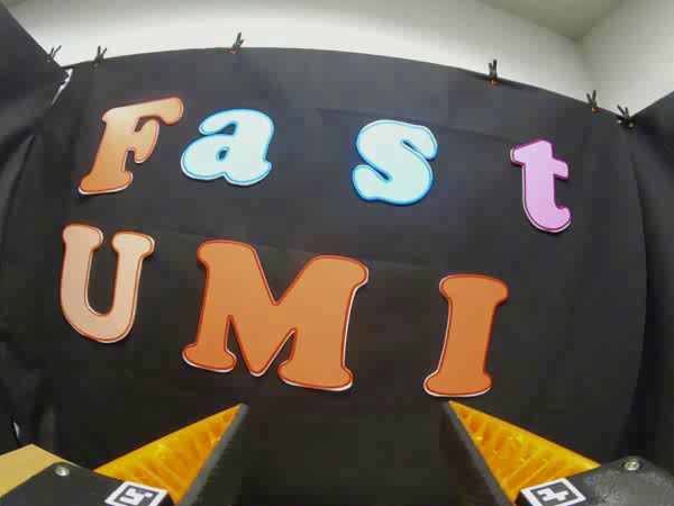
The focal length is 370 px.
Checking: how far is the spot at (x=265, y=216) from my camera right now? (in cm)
75.7 centimetres.

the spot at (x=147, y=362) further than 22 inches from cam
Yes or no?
Yes.

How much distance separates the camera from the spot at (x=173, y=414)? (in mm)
687 millimetres.

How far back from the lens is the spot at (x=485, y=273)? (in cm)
72.7 centimetres.

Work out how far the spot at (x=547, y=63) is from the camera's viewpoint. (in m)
1.434 metres.

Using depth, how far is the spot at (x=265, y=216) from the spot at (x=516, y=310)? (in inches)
22.8 inches.

